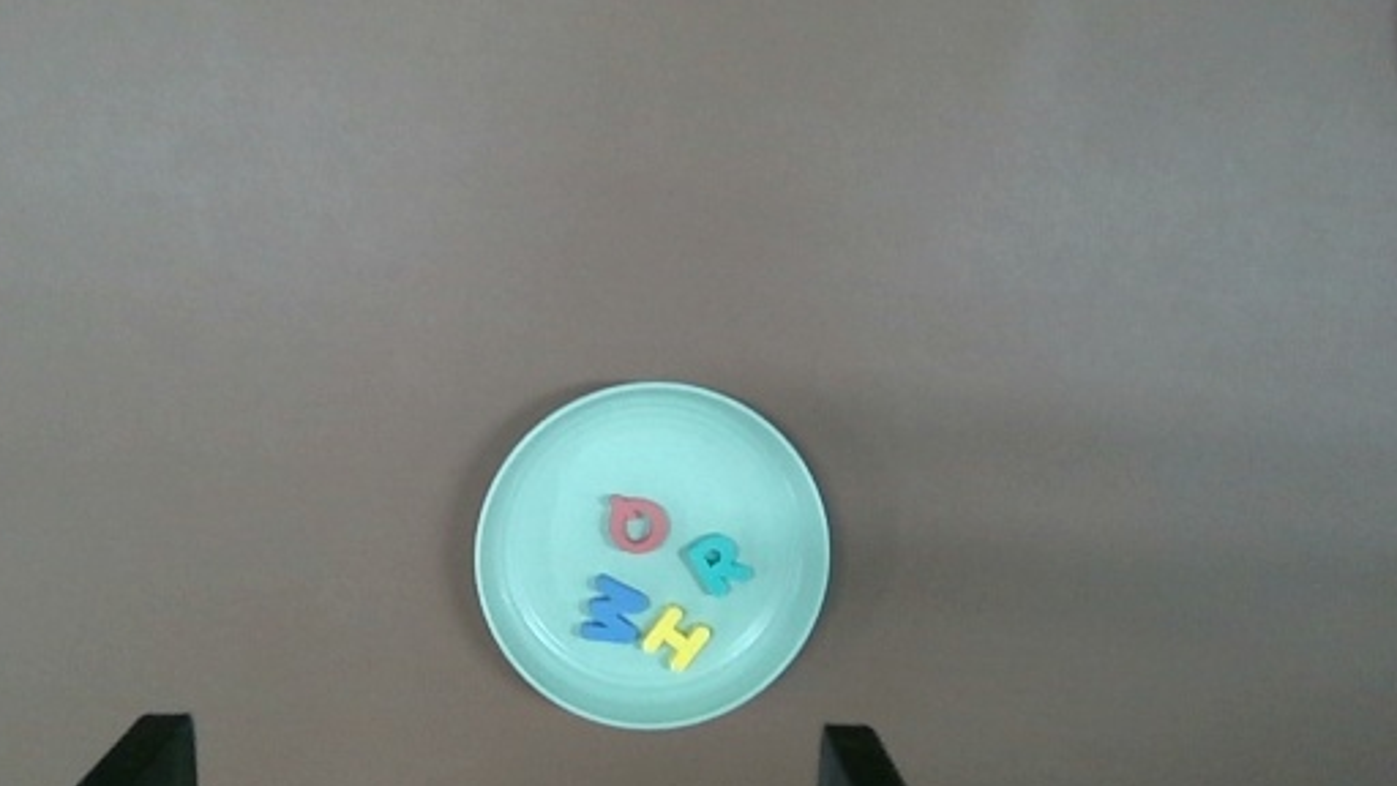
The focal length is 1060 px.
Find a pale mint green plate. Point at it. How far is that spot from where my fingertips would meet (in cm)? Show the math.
Where the fingertips would meet: pixel (509, 777), depth: about 16.4 cm
Pale mint green plate: pixel (680, 446), depth: about 60.9 cm
Ahead = object depth - fingertip depth = 60.9 - 16.4 = 44.5 cm
Right of the fingertips: about 7.0 cm
Down from the fingertips: about -2.3 cm
Distance = sqrt(ahead^2 + right^2 + down^2) = sqrt(44.5^2 + 7.0^2 + (-2.3)^2) = 45.1 cm
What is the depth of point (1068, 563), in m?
0.63
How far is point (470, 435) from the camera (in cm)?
61.1
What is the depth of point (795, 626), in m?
0.61
